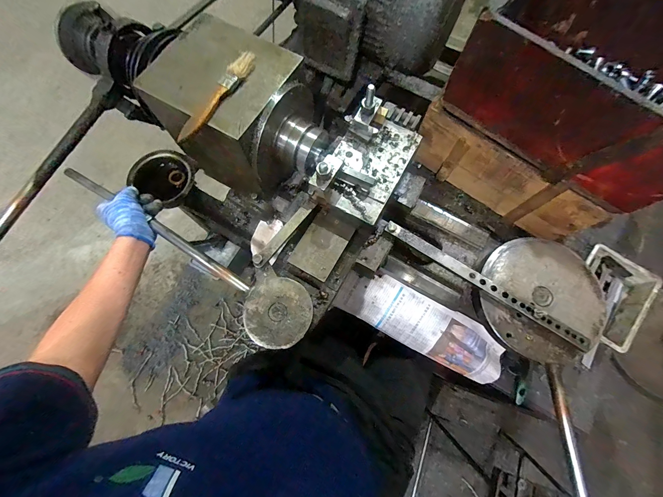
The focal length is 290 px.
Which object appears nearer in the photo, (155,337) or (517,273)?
(517,273)

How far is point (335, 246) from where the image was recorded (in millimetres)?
461

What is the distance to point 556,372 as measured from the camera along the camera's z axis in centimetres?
43.3

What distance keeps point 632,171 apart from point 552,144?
4.11 inches

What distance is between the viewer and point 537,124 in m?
0.445

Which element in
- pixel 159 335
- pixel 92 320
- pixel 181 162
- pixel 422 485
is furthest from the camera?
pixel 159 335

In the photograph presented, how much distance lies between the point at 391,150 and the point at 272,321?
0.320 meters

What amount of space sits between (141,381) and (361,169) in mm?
1295

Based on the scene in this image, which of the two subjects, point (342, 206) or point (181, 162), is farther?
point (181, 162)

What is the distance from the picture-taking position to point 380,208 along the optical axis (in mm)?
435

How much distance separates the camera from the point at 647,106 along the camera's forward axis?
349mm

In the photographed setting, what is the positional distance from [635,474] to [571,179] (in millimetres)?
1427

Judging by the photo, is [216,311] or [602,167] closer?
[602,167]

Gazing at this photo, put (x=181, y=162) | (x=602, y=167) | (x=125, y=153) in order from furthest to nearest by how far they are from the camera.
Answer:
(x=181, y=162)
(x=125, y=153)
(x=602, y=167)

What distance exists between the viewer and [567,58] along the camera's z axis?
36.1 cm

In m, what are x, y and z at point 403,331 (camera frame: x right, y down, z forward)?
(0.139, 0.161, 0.568)

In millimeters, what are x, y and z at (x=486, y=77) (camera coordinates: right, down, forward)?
(233, -257, 440)

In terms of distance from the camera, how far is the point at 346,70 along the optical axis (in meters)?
0.564

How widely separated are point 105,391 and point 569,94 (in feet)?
5.453

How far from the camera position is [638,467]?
114.0 cm

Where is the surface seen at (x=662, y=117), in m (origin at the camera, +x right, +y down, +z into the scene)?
(0.388, -0.154, 0.344)

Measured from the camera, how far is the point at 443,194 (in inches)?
26.41

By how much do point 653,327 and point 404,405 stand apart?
1460 mm
